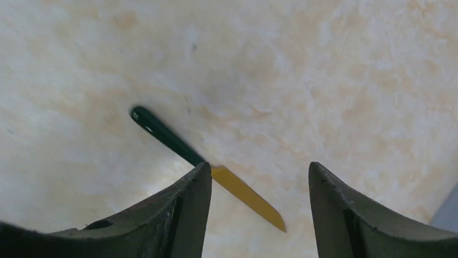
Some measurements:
the knife seen at 143,117 distance (gripper tips) (centimeters): 14.0
